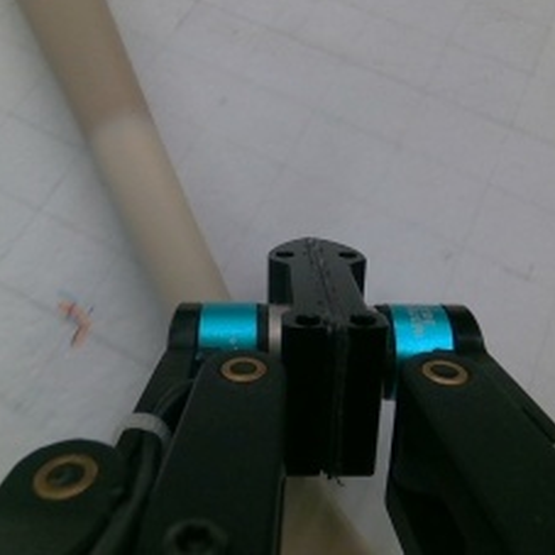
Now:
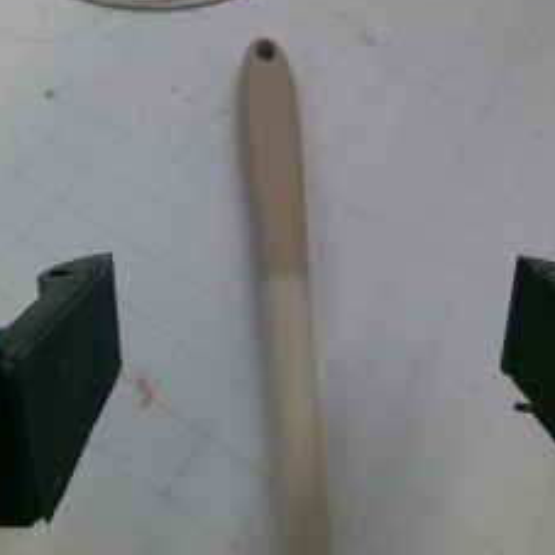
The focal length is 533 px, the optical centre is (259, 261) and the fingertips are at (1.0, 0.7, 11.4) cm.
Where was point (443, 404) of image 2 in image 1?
[489, 301]
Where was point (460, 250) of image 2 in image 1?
[493, 100]
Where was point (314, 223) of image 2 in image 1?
[292, 81]
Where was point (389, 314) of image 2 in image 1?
[406, 189]
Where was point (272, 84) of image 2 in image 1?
out of view
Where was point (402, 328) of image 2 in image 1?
[424, 207]
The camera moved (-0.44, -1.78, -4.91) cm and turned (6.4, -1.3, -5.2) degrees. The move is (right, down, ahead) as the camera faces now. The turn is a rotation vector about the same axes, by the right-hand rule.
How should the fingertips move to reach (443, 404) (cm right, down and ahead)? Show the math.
In image 1: (489, 301)
Lens distortion: small
Without the rotation = (489, 301) rotated by (-6.4, 1.3, 5.2) degrees = (500, 384)
Disparity in x = 500 - 443 = 57 px
Pixels from centre = 500 - 259 = 241 px
Depth = (focal length * move right - pixels from centre * move ahead) / disparity = (533 * (-0.44) - 241 * (-4.91)) / 57 = (-234.52 - (-1183.31)) / 57 = 948.79 / 57 = 16.6 cm
Right of the camera = (x - centre x) * depth / focal length = (443 - 259) * 16.6 / 533 = 5.7 cm
Down from the camera = (y - centre y) * depth / focal length = (404 - 261) * 16.6 / 533 = 4.5 cm
From the fingertips = (right, down, depth) - fingertips = (5.7, 4.5, 16.6) - (1.0, 0.7, 11.4) = (4.7, 3.8, 5.2) cm
Between the fingers? no
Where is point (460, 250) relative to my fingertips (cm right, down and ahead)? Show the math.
In image 1: (493, 100)
Lens distortion: small
Without the rotation = (493, 100) rotated by (-6.4, 1.3, 5.2) degrees = (512, 184)
Disparity in y = 184 - 250 = -66 px
Pixels from centre = 184 - 261 = -77 px
Depth = (focal length * move down - pixels from centre * move ahead) / disparity = (533 * (-1.78) - (-77) * (-4.91)) / (-66) = (-948.74 - 378.07) / (-66) = -1326.81 / (-66) = 20.1 cm
Right of the camera = (x - centre x) * depth / focal length = (460 - 259) * 20.1 / 533 = 7.6 cm
Down from the camera = (y - centre y) * depth / focal length = (250 - 261) * 20.1 / 533 = -0.4 cm
From the fingertips = (right, down, depth) - fingertips = (7.6, -0.4, 20.1) - (1.0, 0.7, 11.4) = (6.6, -1.1, 8.7) cm
Between the fingers? no
